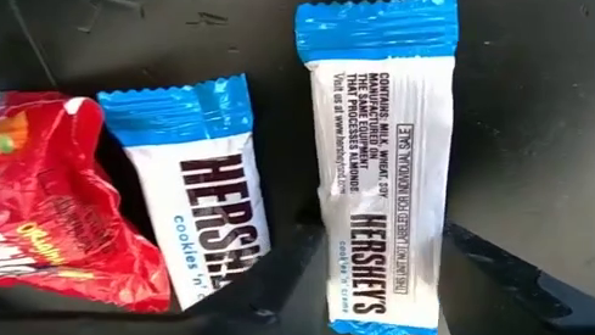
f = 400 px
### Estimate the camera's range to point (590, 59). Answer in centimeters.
approximately 7.9 cm

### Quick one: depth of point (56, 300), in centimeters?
approximately 13.1 cm

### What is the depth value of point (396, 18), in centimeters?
approximately 7.2 cm

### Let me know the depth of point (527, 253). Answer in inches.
approximately 4.0 in

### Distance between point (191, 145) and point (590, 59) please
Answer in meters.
approximately 0.090 m

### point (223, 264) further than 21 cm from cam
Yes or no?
no

